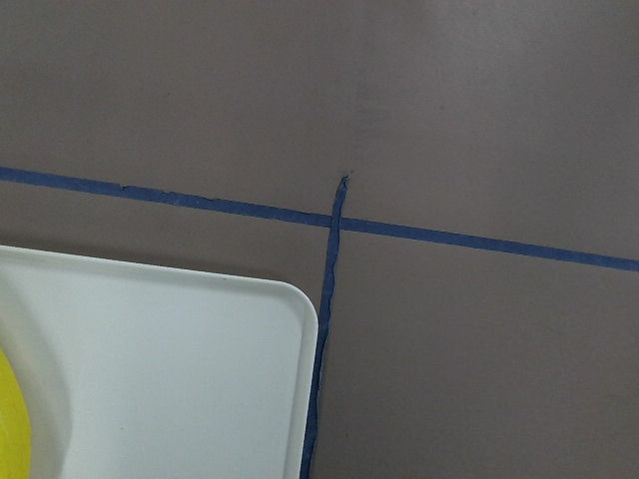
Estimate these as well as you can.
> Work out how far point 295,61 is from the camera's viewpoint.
I'd estimate 38.1 cm.
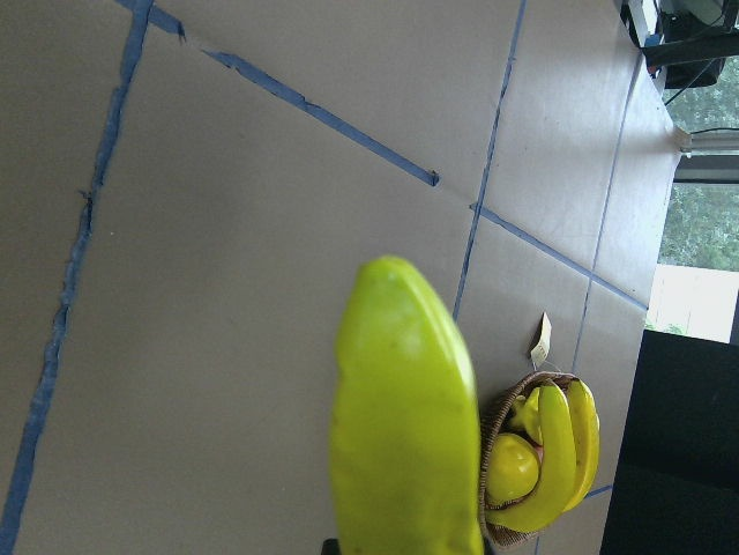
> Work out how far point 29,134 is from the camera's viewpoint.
I'd estimate 26.7 cm.
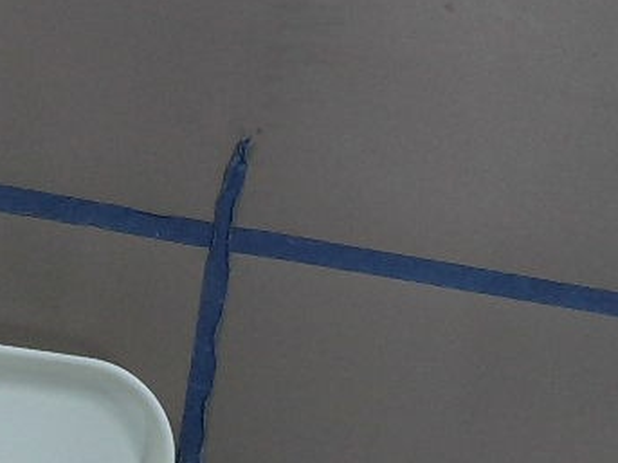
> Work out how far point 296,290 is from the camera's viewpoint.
I'd estimate 31.8 cm.
